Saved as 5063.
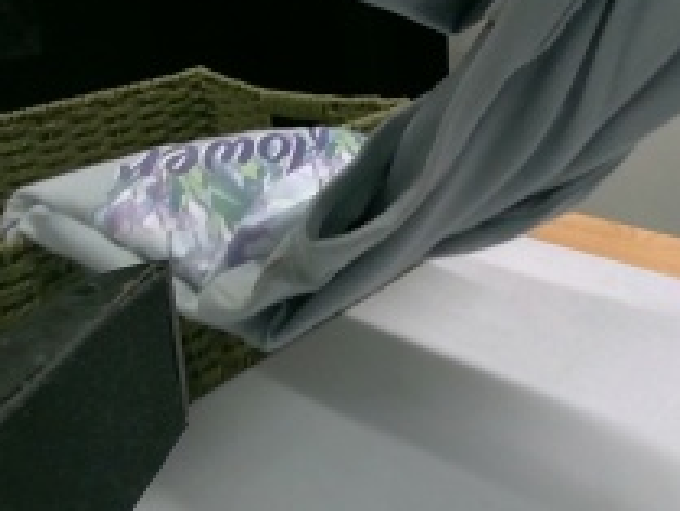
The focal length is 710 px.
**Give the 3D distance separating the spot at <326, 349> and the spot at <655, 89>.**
0.279 meters

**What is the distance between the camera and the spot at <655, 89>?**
0.184 meters

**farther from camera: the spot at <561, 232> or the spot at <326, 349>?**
the spot at <561, 232>

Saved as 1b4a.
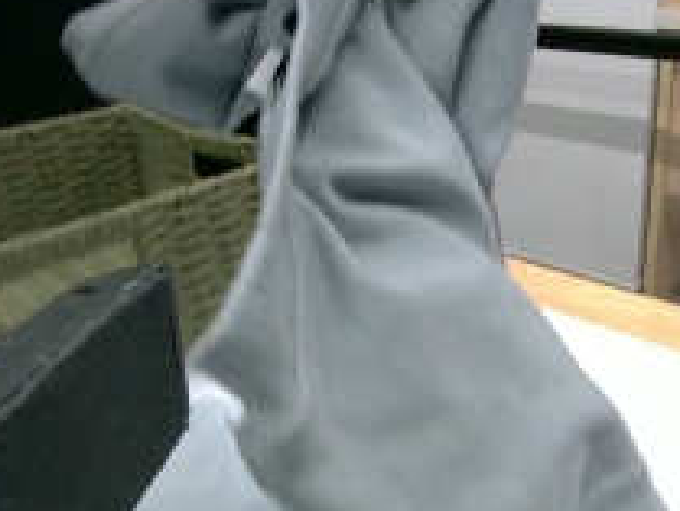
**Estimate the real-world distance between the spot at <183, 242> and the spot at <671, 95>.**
1.305 meters

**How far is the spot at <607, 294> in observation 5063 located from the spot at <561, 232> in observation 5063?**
0.135 meters

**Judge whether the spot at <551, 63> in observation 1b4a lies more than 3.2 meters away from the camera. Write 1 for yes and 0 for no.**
0

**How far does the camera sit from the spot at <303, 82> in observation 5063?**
1.755 meters

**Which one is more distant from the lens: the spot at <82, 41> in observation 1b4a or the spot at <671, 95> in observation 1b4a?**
the spot at <671, 95> in observation 1b4a

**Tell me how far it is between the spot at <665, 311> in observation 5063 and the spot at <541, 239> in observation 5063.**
0.160 meters

